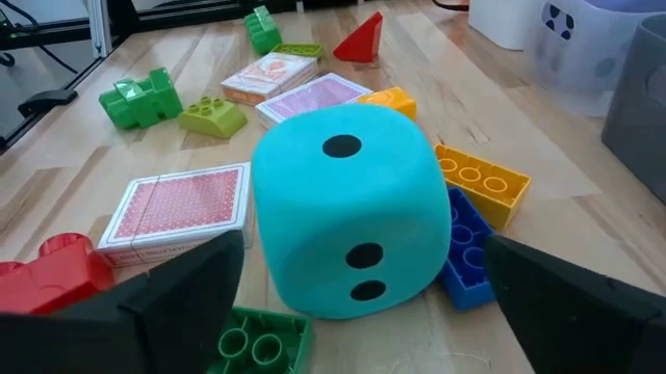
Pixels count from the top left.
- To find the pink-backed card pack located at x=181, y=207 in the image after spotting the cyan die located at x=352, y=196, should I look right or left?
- Left
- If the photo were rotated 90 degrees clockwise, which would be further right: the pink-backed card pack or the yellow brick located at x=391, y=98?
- The yellow brick
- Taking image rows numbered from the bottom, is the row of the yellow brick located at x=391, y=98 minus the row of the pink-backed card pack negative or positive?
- Positive
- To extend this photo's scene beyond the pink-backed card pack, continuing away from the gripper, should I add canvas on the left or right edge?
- Left
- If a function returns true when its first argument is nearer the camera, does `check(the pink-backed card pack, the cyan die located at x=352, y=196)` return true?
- No
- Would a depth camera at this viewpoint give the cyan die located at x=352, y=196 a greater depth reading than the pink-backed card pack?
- No
